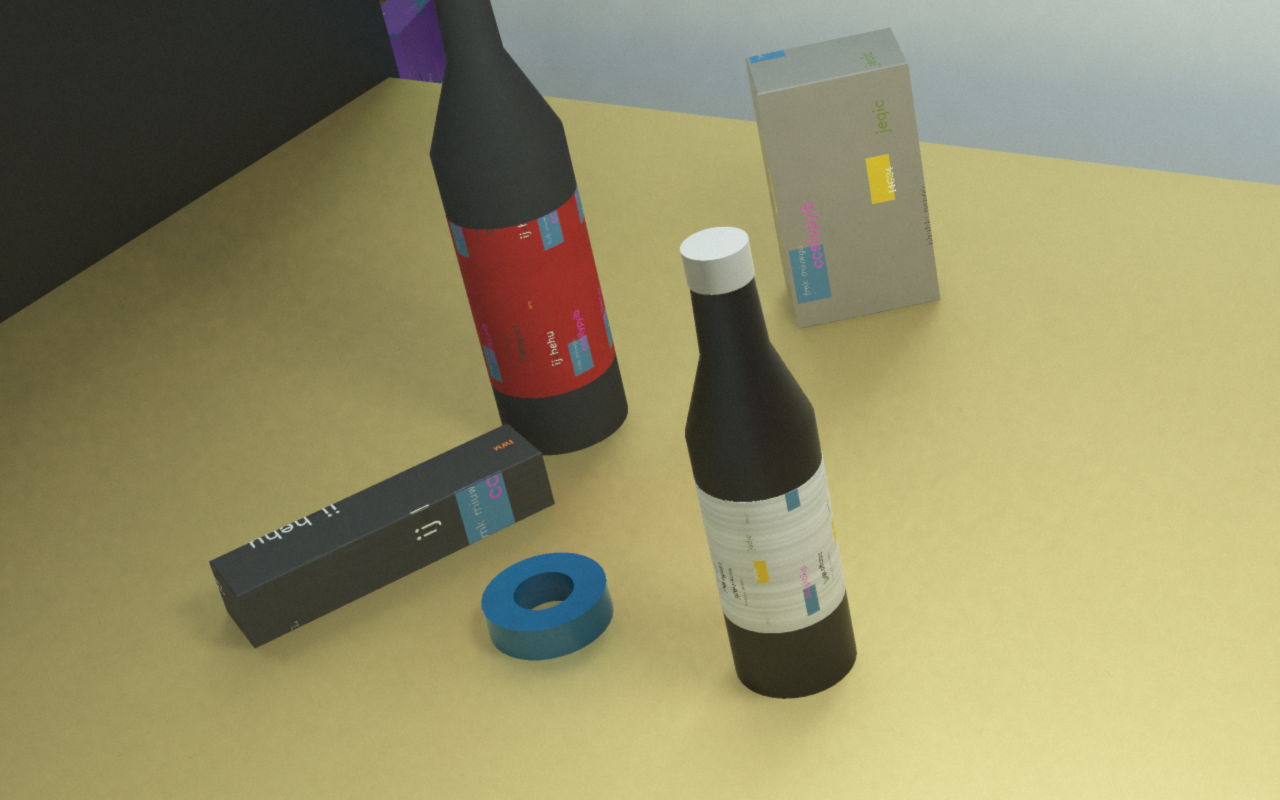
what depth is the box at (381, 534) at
about 113.6 cm

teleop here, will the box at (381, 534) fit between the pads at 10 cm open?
yep

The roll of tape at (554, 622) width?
about 6.5 cm

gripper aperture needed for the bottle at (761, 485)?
about 5.9 cm

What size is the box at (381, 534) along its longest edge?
about 19.0 cm

